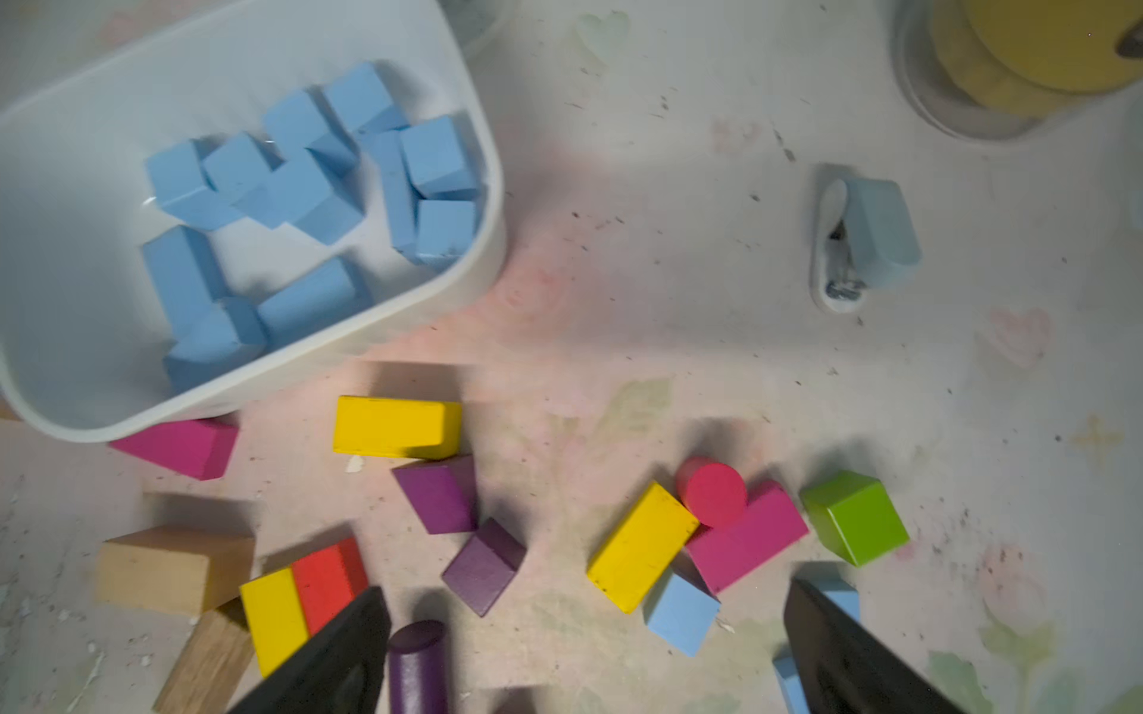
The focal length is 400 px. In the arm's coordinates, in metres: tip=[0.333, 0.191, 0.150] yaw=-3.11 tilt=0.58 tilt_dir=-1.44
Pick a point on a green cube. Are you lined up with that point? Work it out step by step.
Green cube: at (851, 511)
Going straight down, the gripper lands at: (594, 494)
Offset right in the picture ≈ 0.126 m
Offset up in the picture ≈ -0.001 m
Picture right, in the arm's axes = (cos(yaw), sin(yaw)) = (cos(-3.11), sin(-3.11)) = (-1.000, -0.032)
Picture up, in the arm's axes = (-sin(yaw), cos(yaw)) = (0.032, -1.000)
Move = offset right × picture right + offset up × picture up = 0.126 × (-1.000, -0.032) + (-0.001) × (0.032, -1.000) = (-0.126, -0.003) m
New position = tip + move = (0.333, 0.191) + (-0.126, -0.003) = (0.207, 0.188) m
Length of the move = √((-0.126)² + (-0.003)²) = 0.126 m
Lined up (within 0.02 m)? 0.126 ≥ 0.02, so no
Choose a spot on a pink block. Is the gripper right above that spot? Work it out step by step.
Pink block: at (732, 548)
Going straight down, the gripper lands at: (594, 494)
Offset right in the picture ≈ 0.072 m
Offset up in the picture ≈ -0.022 m
Picture right, in the arm's axes = (cos(yaw), sin(yaw)) = (cos(-3.11), sin(-3.11)) = (-1.000, -0.032)
Picture up, in the arm's axes = (-sin(yaw), cos(yaw)) = (0.032, -1.000)
Move = offset right × picture right + offset up × picture up = 0.072 × (-1.000, -0.032) + (-0.022) × (0.032, -1.000) = (-0.073, 0.020) m
New position = tip + move = (0.333, 0.191) + (-0.073, 0.020) = (0.260, 0.211) m
Length of the move = √((-0.073)² + 0.020²) = 0.076 m
Lined up (within 0.02 m)? 0.076 ≥ 0.02, so no
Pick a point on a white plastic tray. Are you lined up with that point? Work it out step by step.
White plastic tray: at (192, 83)
Going straight down, the gripper lands at: (594, 494)
Offset right in the picture ≈ -0.219 m
Offset up in the picture ≈ 0.208 m
Picture right, in the arm's axes = (cos(yaw), sin(yaw)) = (cos(-3.11), sin(-3.11)) = (-1.000, -0.032)
Picture up, in the arm's axes = (-sin(yaw), cos(yaw)) = (0.032, -1.000)
Move = offset right × picture right + offset up × picture up = -0.219 × (-1.000, -0.032) + 0.208 × (0.032, -1.000) = (0.226, -0.201) m
New position = tip + move = (0.333, 0.191) + (0.226, -0.201) = (0.559, -0.010) m
Length of the move = √(0.226² + (-0.201)²) = 0.302 m
Lined up (within 0.02 m)? 0.302 ≥ 0.02, so no
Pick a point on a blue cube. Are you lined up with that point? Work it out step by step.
Blue cube: at (188, 197)
Going straight down, the gripper lands at: (594, 494)
Offset right in the picture ≈ -0.231 m
Offset up in the picture ≈ 0.155 m
Picture right, in the arm's axes = (cos(yaw), sin(yaw)) = (cos(-3.11), sin(-3.11)) = (-1.000, -0.032)
Picture up, in the arm's axes = (-sin(yaw), cos(yaw)) = (0.032, -1.000)
Move = offset right × picture right + offset up × picture up = -0.231 × (-1.000, -0.032) + 0.155 × (0.032, -1.000) = (0.236, -0.148) m
New position = tip + move = (0.333, 0.191) + (0.236, -0.148) = (0.569, 0.043) m
Length of the move = √(0.236² + (-0.148)²) = 0.279 m
Lined up (within 0.02 m)? 0.279 ≥ 0.02, so no
